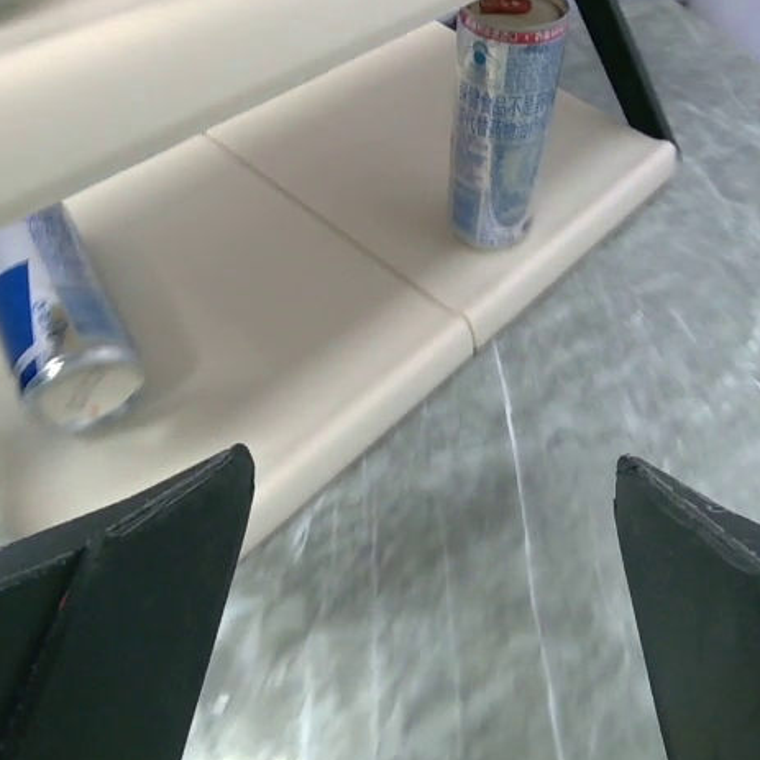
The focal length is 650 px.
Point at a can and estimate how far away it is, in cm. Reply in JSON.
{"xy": [509, 35], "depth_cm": 28.7}
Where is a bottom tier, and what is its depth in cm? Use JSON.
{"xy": [289, 338], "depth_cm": 34.4}
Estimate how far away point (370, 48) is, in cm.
17.5
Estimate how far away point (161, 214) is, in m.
0.388
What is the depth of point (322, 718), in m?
0.266
